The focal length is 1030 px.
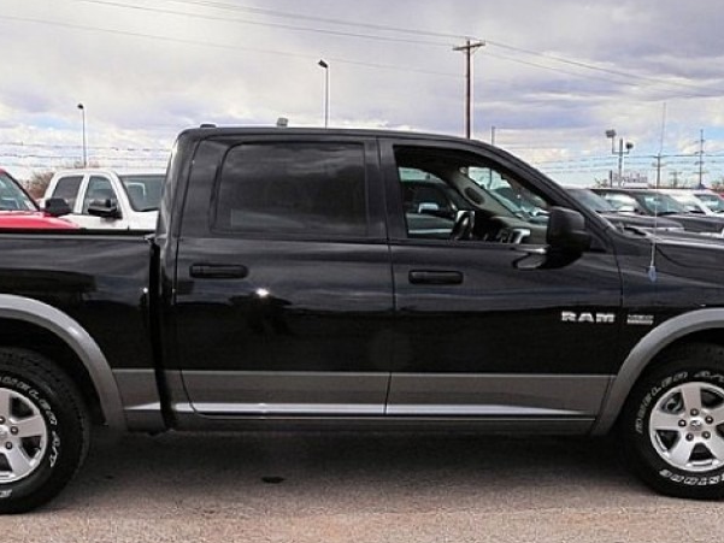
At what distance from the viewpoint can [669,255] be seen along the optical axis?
16.8ft

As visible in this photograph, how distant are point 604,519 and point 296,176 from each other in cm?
218

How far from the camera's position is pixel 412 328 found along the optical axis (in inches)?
192

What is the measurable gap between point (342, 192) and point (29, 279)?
1.54 meters

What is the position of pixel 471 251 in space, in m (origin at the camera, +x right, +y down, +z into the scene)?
(0.52, -0.10, 4.99)

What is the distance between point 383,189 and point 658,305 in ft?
4.70

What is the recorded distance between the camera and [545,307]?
496 centimetres

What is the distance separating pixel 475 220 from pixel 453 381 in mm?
874

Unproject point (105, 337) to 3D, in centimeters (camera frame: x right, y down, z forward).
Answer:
(-119, 31, 475)

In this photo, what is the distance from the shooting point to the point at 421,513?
4.83m

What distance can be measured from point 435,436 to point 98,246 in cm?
206

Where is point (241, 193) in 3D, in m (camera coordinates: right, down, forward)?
(-0.58, -0.38, 5.01)

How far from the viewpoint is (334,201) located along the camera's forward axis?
5.03 meters

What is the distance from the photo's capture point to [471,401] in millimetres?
4970

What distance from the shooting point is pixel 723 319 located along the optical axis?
503 cm

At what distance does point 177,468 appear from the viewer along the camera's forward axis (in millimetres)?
5512

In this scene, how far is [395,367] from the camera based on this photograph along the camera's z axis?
488cm

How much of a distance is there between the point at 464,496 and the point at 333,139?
6.18 feet
